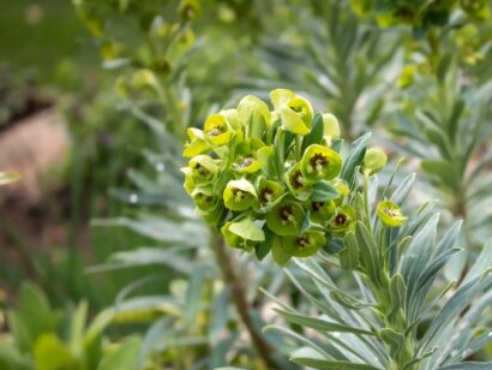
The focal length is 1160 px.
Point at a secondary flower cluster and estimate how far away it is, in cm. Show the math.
Position in the image: (274, 175)
Edge pixels: (187, 135), (355, 216)
Size in the image = √((355 - 187)² + (216 - 135)²) = 187 px
Actual size ≈ 8.6 cm
Distance = focal length × actual size / size in the image = 1160 × 8.6 / 187 = 53.3 cm
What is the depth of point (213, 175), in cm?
53.8
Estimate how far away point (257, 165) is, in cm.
52.7
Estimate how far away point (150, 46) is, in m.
0.791
